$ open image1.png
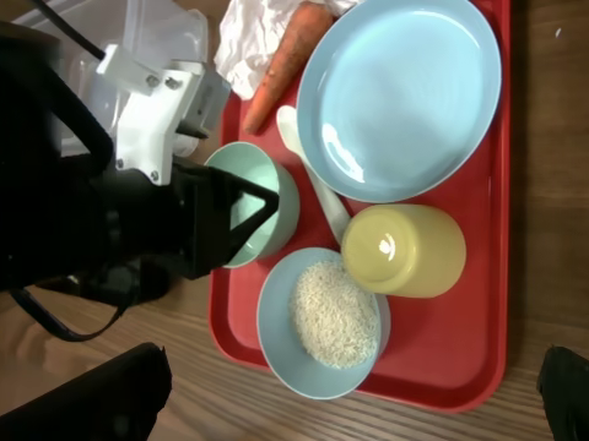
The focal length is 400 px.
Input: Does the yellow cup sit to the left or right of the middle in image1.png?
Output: Right
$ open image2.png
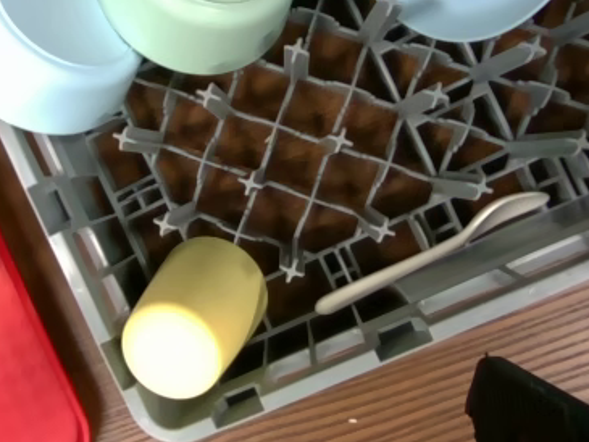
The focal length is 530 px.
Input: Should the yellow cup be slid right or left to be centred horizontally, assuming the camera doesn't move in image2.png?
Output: Right
